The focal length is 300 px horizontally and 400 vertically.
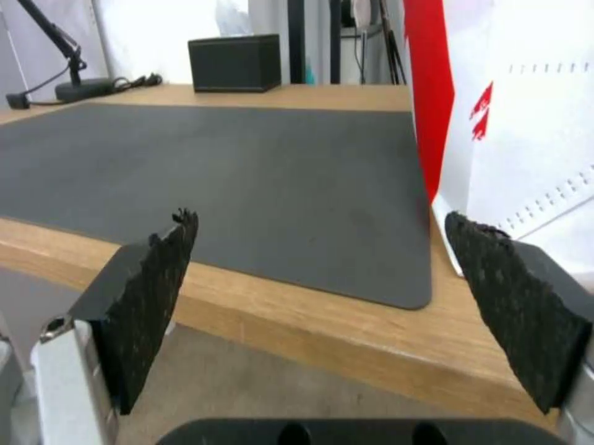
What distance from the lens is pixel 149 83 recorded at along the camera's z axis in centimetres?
92.6

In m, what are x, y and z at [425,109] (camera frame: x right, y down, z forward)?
(0.089, -0.059, 0.212)

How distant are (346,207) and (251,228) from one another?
3.36 inches

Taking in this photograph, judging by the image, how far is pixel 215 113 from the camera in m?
0.57

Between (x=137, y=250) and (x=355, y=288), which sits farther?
(x=355, y=288)

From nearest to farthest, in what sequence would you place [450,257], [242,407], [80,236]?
[450,257] → [80,236] → [242,407]

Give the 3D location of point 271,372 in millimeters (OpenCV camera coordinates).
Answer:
(-107, 460, 1220)

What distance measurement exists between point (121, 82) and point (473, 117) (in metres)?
1.16

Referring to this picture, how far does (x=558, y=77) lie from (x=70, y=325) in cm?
21.5

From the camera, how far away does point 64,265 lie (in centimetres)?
23.4

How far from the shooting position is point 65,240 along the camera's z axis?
0.25 metres

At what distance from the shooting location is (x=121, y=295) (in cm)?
7.9

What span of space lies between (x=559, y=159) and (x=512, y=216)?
0.03 m

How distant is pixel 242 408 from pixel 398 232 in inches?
41.76

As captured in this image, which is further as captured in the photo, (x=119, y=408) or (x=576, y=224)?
(x=576, y=224)

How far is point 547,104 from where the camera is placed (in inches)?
6.11

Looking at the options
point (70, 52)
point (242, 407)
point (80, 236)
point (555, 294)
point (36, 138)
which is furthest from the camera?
point (242, 407)

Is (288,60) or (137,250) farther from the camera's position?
(288,60)

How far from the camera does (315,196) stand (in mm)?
291

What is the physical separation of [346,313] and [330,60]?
4.887 feet

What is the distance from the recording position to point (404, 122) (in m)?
0.47

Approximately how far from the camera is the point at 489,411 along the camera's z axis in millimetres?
145

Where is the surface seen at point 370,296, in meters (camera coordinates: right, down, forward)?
(0.044, 0.034, 0.184)
